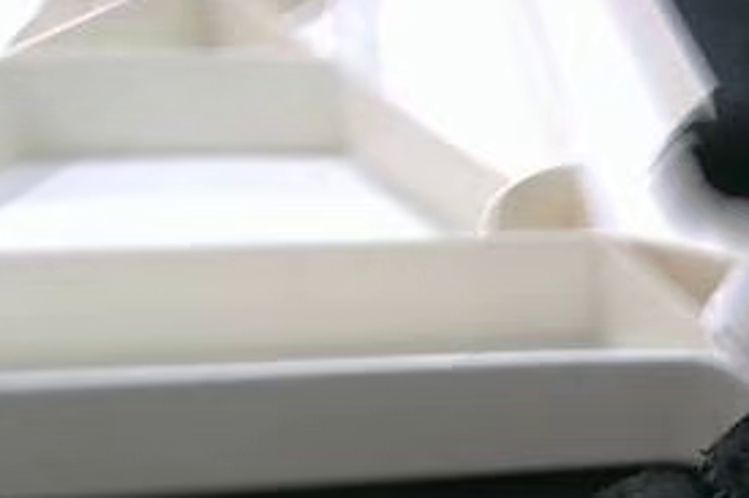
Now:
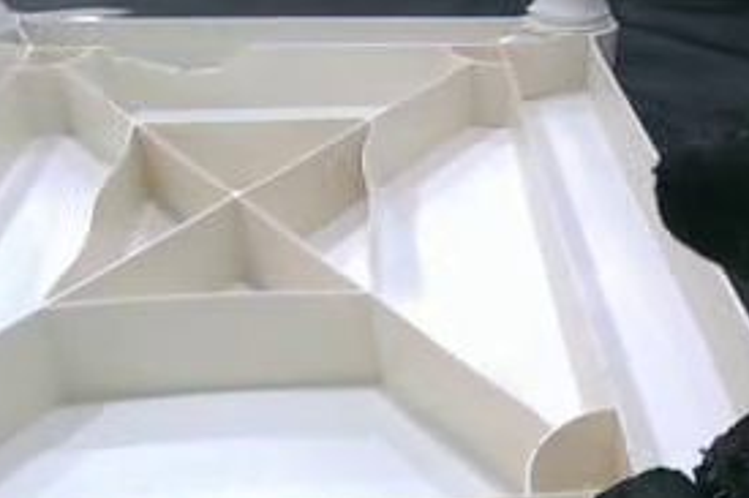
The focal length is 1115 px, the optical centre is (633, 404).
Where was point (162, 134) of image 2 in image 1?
out of view
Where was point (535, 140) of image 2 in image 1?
out of view
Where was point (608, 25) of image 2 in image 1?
out of view
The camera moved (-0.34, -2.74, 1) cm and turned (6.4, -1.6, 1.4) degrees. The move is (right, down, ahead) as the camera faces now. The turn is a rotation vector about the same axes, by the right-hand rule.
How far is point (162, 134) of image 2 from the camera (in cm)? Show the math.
In image 1: out of view, so can't triangulate
Depth by eye ~ 38.1 cm
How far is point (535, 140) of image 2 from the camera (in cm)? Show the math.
In image 1: out of view, so can't triangulate
Depth by eye ~ 46.3 cm
